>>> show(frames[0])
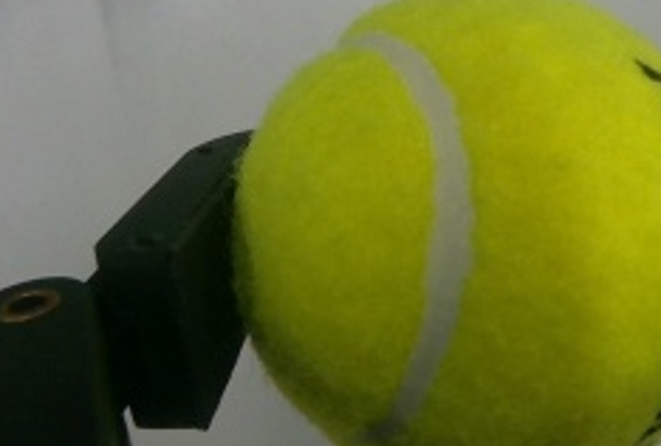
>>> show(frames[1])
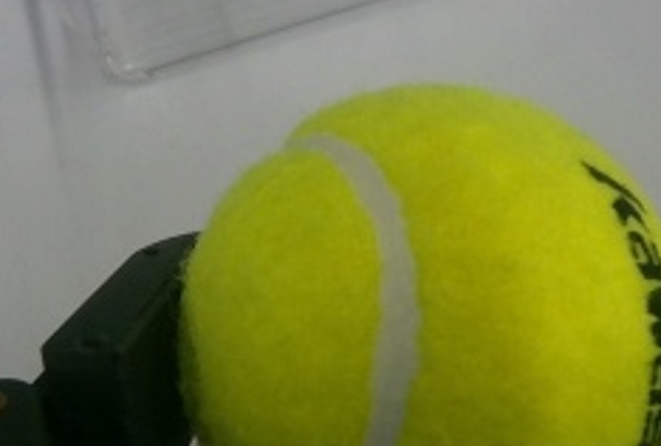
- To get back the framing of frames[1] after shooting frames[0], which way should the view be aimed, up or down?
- Up.
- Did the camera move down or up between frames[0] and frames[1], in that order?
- Up.
